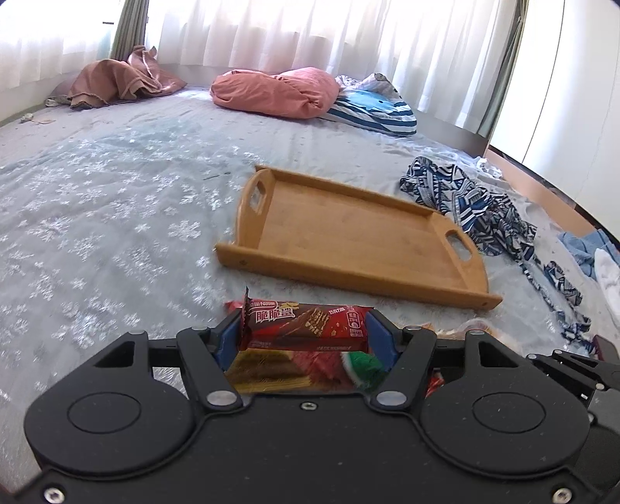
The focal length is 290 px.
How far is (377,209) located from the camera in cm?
50.1

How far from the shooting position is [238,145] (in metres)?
0.645

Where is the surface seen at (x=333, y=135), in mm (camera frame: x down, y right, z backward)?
(-385, 88, -972)

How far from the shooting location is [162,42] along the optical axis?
48.57 inches

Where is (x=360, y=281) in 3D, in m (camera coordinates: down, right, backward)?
(0.040, 0.058, -0.313)

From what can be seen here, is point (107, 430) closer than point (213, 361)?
Yes

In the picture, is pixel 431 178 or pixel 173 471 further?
pixel 431 178

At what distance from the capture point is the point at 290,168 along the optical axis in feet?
1.940

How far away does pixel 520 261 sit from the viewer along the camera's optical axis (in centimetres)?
49.9

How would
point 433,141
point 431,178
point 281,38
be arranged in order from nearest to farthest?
point 431,178, point 281,38, point 433,141

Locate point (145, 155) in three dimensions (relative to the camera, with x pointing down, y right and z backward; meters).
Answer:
(-0.170, -0.311, -0.471)

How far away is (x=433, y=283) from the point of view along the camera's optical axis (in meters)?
0.364

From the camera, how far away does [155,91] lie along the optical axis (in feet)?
3.337

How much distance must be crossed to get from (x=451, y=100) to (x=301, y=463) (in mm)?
1952

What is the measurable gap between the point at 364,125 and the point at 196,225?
1.117m

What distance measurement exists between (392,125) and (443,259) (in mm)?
1029

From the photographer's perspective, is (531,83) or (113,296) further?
(531,83)

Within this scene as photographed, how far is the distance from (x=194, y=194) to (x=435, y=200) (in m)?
0.477

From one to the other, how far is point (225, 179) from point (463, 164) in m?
1.163

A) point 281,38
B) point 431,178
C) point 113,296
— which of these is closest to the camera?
point 113,296

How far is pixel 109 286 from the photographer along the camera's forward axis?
22.9 cm

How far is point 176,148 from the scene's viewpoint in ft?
1.728

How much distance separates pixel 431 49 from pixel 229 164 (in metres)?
1.563
